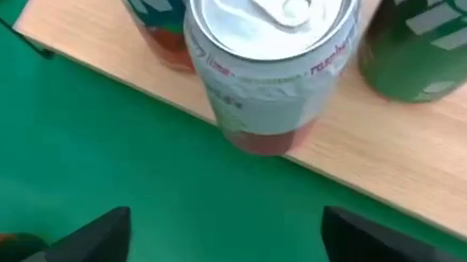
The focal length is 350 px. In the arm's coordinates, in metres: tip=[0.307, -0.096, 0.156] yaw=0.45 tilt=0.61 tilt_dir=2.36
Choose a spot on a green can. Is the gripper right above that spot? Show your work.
Green can: at (444, 35)
Spot straight below the gripper: (264, 234)
Gap right in the picture ≈ 0.083 m
Gap up in the picture ≈ 0.078 m
Picture right, in the arm's axes = (cos(yaw), sin(yaw)) = (cos(0.45), sin(0.45)) = (0.900, 0.435)
Picture up, in the arm's axes = (-sin(yaw), cos(yaw)) = (-0.435, 0.900)
Move = gap right × picture right + gap up × picture up = 0.083 × (0.900, 0.435) + 0.078 × (-0.435, 0.900) = (0.041, 0.106) m
Target = tip + move = (0.307, -0.096) + (0.041, 0.106) = (0.348, 0.010) m
Distance to move = √(0.041² + 0.106²) = 0.114 m
Lined up (within 0.02 m)? 0.114 ≥ 0.02, so no
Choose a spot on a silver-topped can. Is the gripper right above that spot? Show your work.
Silver-topped can: at (273, 55)
Spot straight below the gripper: (264, 234)
Gap right in the picture ≈ 0.014 m
Gap up in the picture ≈ 0.053 m
Picture right, in the arm's axes = (cos(yaw), sin(yaw)) = (cos(0.45), sin(0.45)) = (0.900, 0.435)
Picture up, in the arm's axes = (-sin(yaw), cos(yaw)) = (-0.435, 0.900)
Move = gap right × picture right + gap up × picture up = 0.014 × (0.900, 0.435) + 0.053 × (-0.435, 0.900) = (-0.010, 0.054) m
Target = tip + move = (0.307, -0.096) + (-0.010, 0.054) = (0.297, -0.042) m
Distance to move = √((-0.010)² + 0.054²) = 0.055 m
Lined up (within 0.02 m)? 0.055 ≥ 0.02, so no
